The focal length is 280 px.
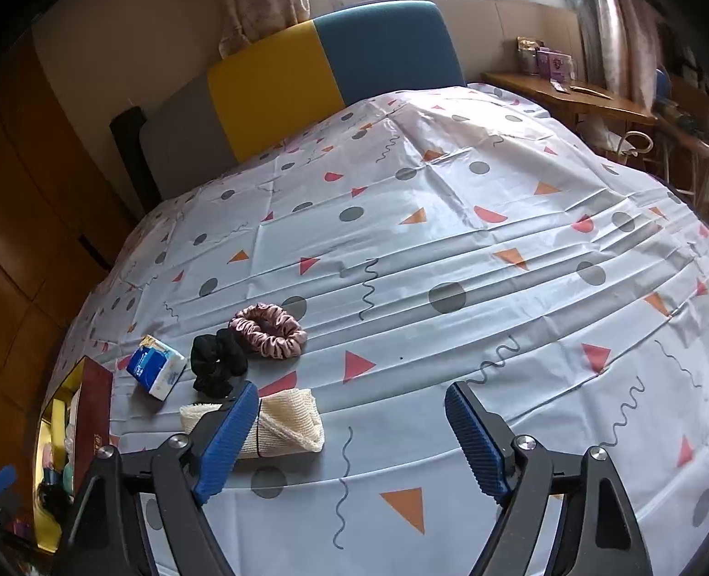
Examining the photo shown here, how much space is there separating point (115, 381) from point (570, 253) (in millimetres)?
562

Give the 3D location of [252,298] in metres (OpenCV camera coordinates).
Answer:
(-0.108, 0.010, 0.285)

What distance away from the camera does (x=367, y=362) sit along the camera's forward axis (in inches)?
7.91

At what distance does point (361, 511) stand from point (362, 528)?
12mm

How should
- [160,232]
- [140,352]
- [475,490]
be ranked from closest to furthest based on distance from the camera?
[475,490] < [140,352] < [160,232]

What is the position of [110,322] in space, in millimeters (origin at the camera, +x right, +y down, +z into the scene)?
(-464, 56, 382)

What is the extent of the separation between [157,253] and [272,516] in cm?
53.4

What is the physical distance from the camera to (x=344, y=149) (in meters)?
0.457

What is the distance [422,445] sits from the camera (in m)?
0.151

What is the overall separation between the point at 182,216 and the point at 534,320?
2.071 feet

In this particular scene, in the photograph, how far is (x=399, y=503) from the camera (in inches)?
5.10

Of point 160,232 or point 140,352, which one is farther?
point 160,232

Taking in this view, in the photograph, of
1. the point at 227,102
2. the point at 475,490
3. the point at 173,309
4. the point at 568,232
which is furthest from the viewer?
the point at 227,102

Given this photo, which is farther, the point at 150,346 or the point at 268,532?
the point at 150,346

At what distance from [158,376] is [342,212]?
27.9 cm

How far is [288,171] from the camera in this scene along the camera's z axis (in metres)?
0.506

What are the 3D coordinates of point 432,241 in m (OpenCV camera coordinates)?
(0.075, -0.046, 0.261)

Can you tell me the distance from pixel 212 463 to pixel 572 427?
0.635 ft

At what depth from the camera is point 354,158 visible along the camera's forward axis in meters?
0.427

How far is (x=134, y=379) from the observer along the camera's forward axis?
26.2cm

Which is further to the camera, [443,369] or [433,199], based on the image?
[433,199]

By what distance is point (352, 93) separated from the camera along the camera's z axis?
2.196 feet

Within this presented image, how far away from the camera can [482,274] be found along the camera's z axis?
0.220m
